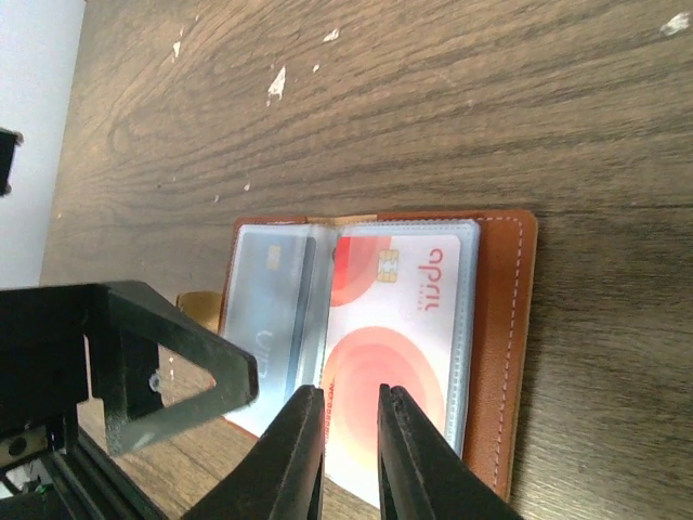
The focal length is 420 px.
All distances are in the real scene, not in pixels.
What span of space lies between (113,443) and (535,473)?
14.7 cm

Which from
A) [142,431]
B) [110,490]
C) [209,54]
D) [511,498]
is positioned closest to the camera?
[511,498]

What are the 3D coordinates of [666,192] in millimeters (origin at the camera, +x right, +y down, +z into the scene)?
(81, -17, 105)

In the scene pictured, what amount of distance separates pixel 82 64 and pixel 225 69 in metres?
0.421

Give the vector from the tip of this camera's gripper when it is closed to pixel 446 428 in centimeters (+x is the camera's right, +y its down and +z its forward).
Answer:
(2.9, 1.5, 2.9)

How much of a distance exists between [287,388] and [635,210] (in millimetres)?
136

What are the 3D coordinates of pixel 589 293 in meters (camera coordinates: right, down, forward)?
(0.067, 0.009, 0.114)

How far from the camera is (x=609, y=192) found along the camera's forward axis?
0.114 m

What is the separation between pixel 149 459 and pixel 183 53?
0.983 ft

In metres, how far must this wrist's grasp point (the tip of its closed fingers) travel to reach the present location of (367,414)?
0.051

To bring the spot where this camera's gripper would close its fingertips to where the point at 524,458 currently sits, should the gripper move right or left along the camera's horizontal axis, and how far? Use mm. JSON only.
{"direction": "right", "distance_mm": 50}

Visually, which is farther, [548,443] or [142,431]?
[142,431]

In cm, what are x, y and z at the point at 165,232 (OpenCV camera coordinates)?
(-13.1, -2.0, 30.7)

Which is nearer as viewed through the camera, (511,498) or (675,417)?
(675,417)

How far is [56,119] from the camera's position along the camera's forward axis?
626 mm

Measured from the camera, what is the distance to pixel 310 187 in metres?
0.201

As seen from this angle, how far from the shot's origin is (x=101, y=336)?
160mm

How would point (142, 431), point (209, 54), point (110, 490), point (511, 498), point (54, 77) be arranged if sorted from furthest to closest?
point (54, 77) → point (110, 490) → point (209, 54) → point (142, 431) → point (511, 498)

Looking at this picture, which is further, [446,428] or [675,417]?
[446,428]

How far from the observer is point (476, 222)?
13.0cm

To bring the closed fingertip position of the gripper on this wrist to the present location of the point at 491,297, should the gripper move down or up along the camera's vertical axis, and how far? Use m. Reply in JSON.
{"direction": "up", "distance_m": 0.023}

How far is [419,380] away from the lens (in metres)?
0.131

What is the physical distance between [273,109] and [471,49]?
117 mm

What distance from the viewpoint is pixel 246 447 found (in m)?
0.210

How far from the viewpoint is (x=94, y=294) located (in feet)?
0.529

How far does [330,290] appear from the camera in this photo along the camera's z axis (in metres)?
0.164
